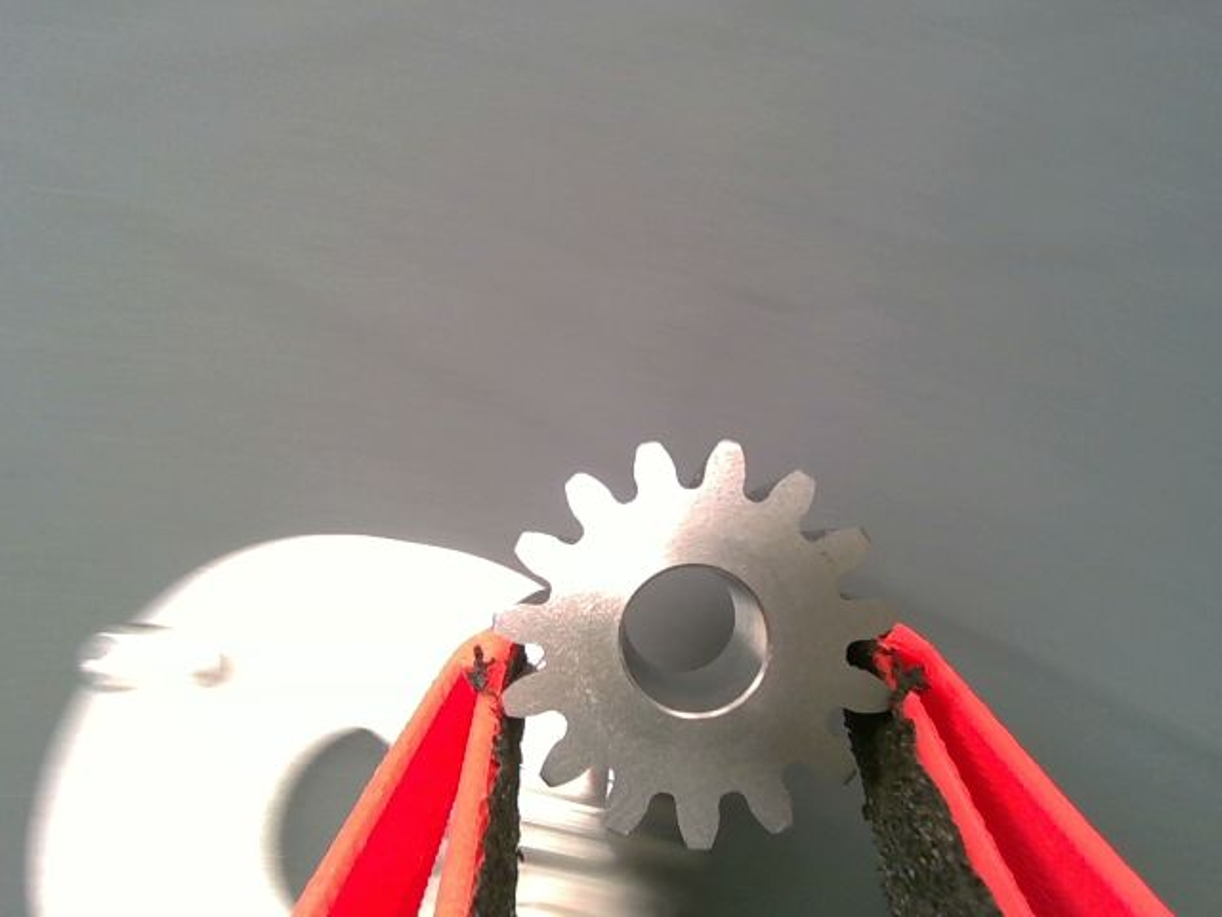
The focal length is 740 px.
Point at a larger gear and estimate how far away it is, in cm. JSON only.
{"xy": [732, 744], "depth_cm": 7.6}
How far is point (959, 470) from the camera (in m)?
0.190
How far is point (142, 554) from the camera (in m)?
0.196
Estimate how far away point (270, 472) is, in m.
0.200
